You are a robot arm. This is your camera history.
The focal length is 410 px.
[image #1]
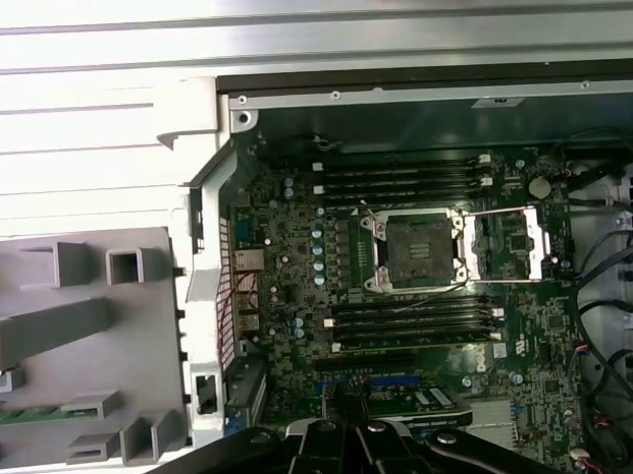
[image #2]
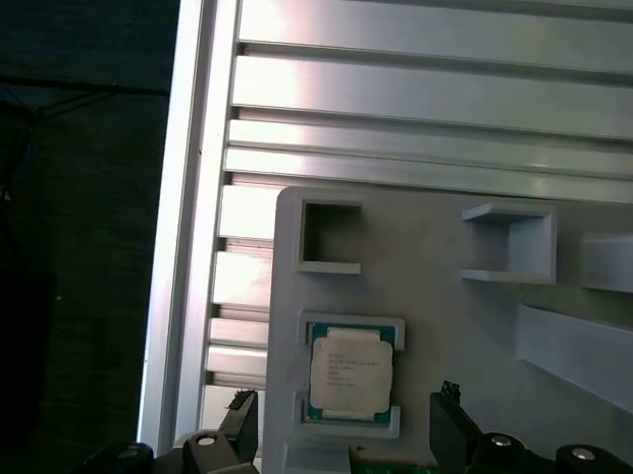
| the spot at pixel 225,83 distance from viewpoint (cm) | 24.5 |
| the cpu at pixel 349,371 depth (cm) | 21.4 |
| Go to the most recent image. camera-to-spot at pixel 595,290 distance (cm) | 22.9 |
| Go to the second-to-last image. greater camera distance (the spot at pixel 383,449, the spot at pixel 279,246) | spot at pixel 279,246 |
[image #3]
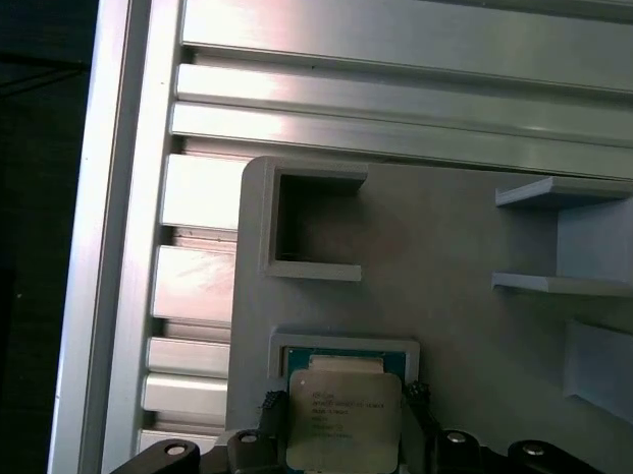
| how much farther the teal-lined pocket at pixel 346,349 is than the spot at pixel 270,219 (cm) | 2.7 |
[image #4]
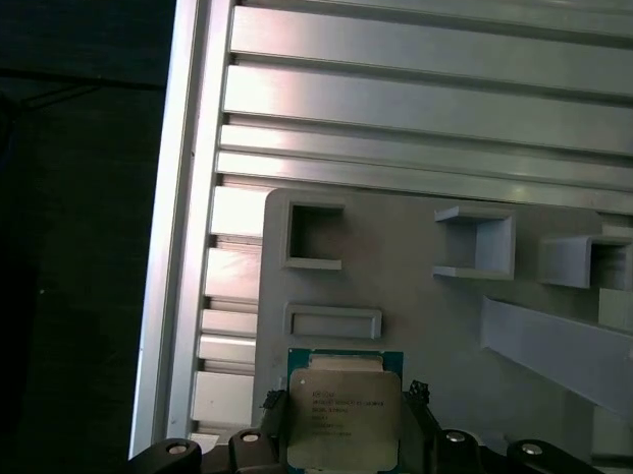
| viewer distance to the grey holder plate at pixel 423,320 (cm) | 25.3 |
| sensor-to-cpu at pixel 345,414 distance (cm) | 15.2 |
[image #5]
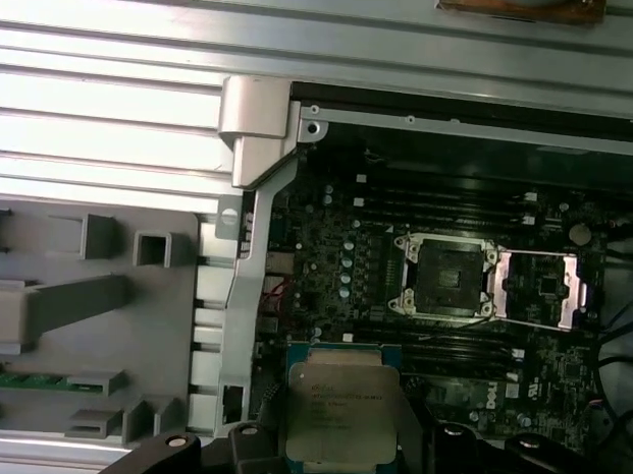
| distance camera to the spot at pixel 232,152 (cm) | 37.5 |
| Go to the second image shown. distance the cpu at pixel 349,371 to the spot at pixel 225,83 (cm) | 18.3 |
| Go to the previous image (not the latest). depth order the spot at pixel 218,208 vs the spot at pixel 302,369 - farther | spot at pixel 218,208 |
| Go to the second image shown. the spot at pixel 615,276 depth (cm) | 20.3 |
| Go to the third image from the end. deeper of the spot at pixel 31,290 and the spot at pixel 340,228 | spot at pixel 31,290 |
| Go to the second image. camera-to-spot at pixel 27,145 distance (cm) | 104.4 |
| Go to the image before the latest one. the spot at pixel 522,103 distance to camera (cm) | 26.4 |
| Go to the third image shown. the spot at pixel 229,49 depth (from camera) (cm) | 17.8 |
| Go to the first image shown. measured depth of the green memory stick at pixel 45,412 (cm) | 34.9 |
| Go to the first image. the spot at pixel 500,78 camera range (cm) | 21.6 |
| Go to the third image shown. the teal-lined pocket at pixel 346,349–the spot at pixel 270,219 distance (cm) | 6.2 |
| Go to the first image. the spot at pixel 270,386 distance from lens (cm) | 35.7 |
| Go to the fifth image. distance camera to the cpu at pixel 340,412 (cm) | 15.2 |
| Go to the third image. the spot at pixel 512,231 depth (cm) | 17.0 |
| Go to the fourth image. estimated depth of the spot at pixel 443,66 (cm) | 26.4 |
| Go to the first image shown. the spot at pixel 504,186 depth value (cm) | 36.8 |
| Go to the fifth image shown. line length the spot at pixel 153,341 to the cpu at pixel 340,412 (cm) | 26.7 |
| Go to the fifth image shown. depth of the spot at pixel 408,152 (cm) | 29.3 |
